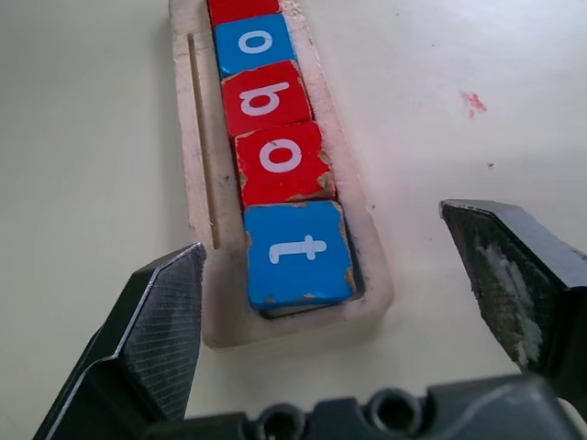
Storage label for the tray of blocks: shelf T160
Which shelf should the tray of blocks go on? Shelf T160
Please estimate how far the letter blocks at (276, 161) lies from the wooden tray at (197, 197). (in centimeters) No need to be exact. Roughly 3cm in a straight line.
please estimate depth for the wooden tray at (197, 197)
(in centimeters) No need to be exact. I'd estimate 13cm.
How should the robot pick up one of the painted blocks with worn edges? Grip it gently by opposite sides and lift it straight up so the paint doesn't chip further.
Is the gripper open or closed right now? Open
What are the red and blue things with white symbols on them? Letter blocks
